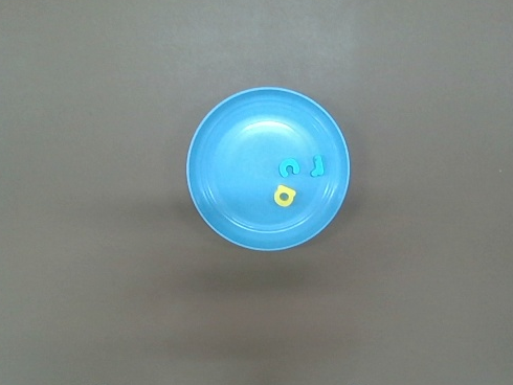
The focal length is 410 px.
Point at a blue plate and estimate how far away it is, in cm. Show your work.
Position in the image: (268, 161)
Endpoints: (186, 169), (349, 169)
Span in the image = 349 - 186 = 163 px
Physical span ≈ 19.7 cm
Distance from the camera = focal length * physical span / span in the image = 410 * 19.7 / 163 = 49.6 cm
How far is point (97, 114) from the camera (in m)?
0.494
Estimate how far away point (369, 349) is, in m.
0.591
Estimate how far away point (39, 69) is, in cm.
47.9
